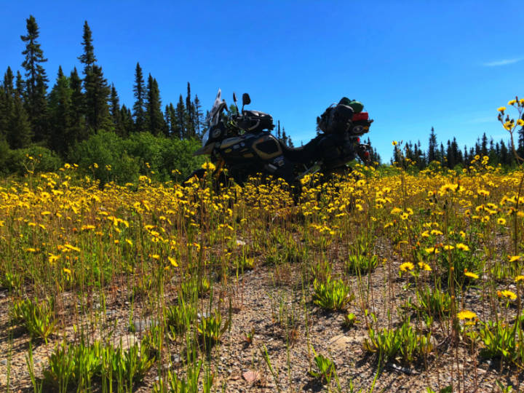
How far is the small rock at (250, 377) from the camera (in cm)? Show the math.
Edges: (241, 376), (260, 376)
Real size ≈ 12.5 cm
Size in pixels = 260 − 241 = 19 px
Focal length ≈ 290 px
Depth = focal length × real size ÷ size in pixels = 290 × 12.5 ÷ 19 = 190.8 cm
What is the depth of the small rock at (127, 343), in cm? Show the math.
Edges: (114, 346), (137, 338)
Real size ≈ 20.3 cm
Size in pixels = √((137 − 114)² + (346 − 338)²) = 24 px
Depth = focal length × real size ÷ size in pixels = 290 × 20.3 ÷ 24 = 245.3 cm
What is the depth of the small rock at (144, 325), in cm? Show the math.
Edges: (132, 323), (153, 322)
Real size ≈ 18.3 cm
Size in pixels = √((153 − 132)² + (323 − 322)²) = 21 px
Depth = focal length × real size ÷ size in pixels = 290 × 18.3 ÷ 21 = 252.7 cm
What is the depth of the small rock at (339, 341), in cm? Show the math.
Edges: (328, 341), (352, 341)
Real size ≈ 18.6 cm
Size in pixels = 352 − 328 = 24 px
Depth = focal length × real size ÷ size in pixels = 290 × 18.6 ÷ 24 = 224.8 cm
